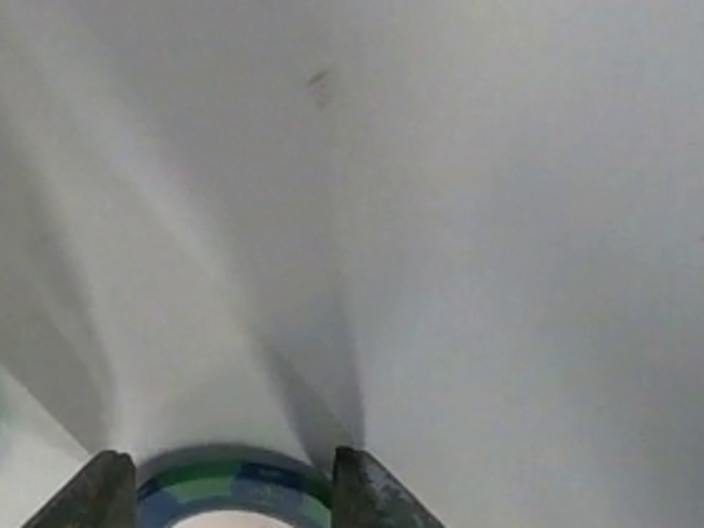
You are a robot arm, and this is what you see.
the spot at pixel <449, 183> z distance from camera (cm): 12.4
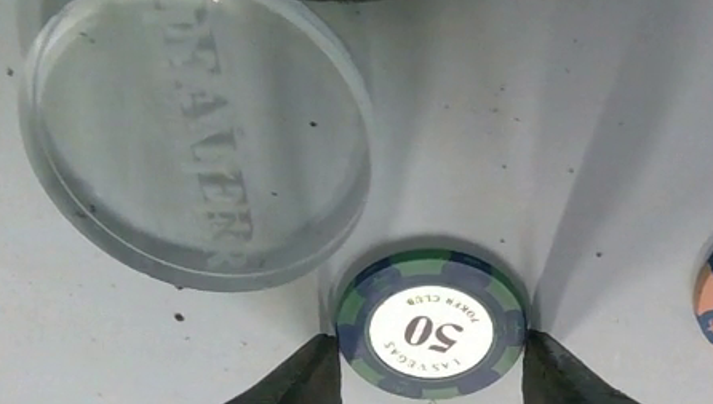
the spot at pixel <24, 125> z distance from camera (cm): 12.1
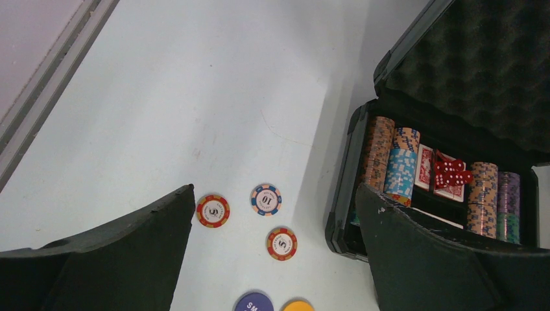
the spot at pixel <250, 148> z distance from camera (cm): 37.5
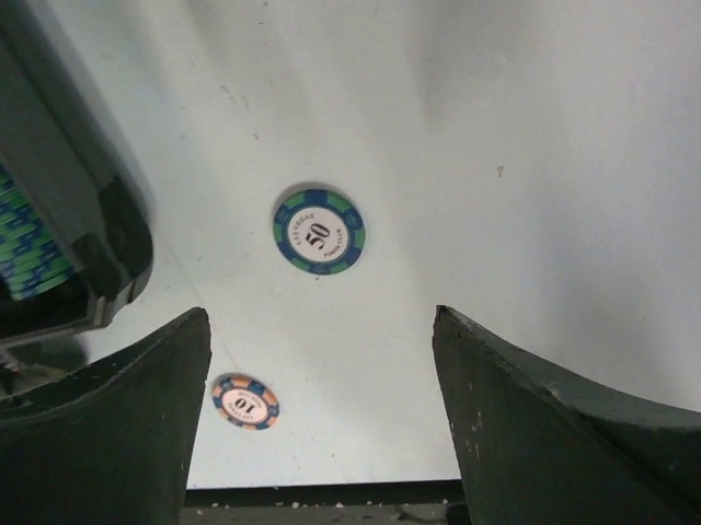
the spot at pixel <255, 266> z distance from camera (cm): 21.8
